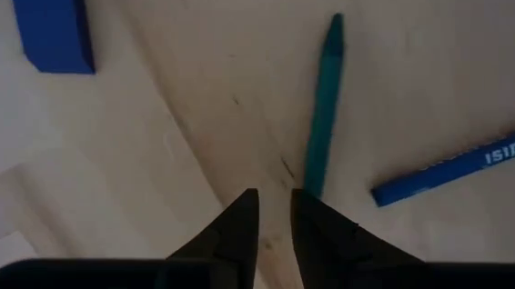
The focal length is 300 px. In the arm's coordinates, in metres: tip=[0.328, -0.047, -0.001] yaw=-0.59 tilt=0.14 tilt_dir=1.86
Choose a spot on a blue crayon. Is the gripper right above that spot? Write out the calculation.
Blue crayon: pixel (460, 165)
Going straight down, the gripper lands at: (280, 195)
Error right in the picture: about 0.064 m
Error up in the picture: about 0.015 m
Picture right, in the arm's axes = (cos(yaw), sin(yaw)) = (cos(-0.59), sin(-0.59)) = (0.831, -0.556)
Picture up, in the arm's axes = (-sin(yaw), cos(yaw)) = (0.556, 0.831)
Move = error right * picture right + error up * picture up = 0.064 * (0.831, -0.556) + 0.015 * (0.556, 0.831) = (0.062, -0.023) m
New position = tip + move = (0.328, -0.047) + (0.062, -0.023) = (0.390, -0.070) m
Length of the move = sqrt(0.062^2 + (-0.023)^2) = 0.066 m
Lined up (within 0.02 m)? 0.066 >= 0.02, so no
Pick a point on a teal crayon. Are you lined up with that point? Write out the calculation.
Teal crayon: pixel (323, 107)
Going straight down, the gripper lands at: (280, 195)
Error right in the picture: about 0.014 m
Error up in the picture: about 0.036 m
Picture right, in the arm's axes = (cos(yaw), sin(yaw)) = (cos(-0.59), sin(-0.59)) = (0.831, -0.556)
Picture up, in the arm's axes = (-sin(yaw), cos(yaw)) = (0.556, 0.831)
Move = error right * picture right + error up * picture up = 0.014 * (0.831, -0.556) + 0.036 * (0.556, 0.831) = (0.032, 0.022) m
New position = tip + move = (0.328, -0.047) + (0.032, 0.022) = (0.360, -0.025) m
Length of the move = sqrt(0.032^2 + 0.022^2) = 0.039 m
Lined up (within 0.02 m)? 0.039 >= 0.02, so no
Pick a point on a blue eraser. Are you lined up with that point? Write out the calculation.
Blue eraser: pixel (52, 29)
Going straight down, the gripper lands at: (280, 195)
Error right in the picture: about -0.076 m
Error up in the picture: about 0.063 m
Picture right, in the arm's axes = (cos(yaw), sin(yaw)) = (cos(-0.59), sin(-0.59)) = (0.831, -0.556)
Picture up, in the arm's axes = (-sin(yaw), cos(yaw)) = (0.556, 0.831)
Move = error right * picture right + error up * picture up = -0.076 * (0.831, -0.556) + 0.063 * (0.556, 0.831) = (-0.028, 0.095) m
New position = tip + move = (0.328, -0.047) + (-0.028, 0.095) = (0.300, 0.048) m
Length of the move = sqrt((-0.028)^2 + 0.095^2) = 0.099 m
Lined up (within 0.02 m)? 0.099 >= 0.02, so no
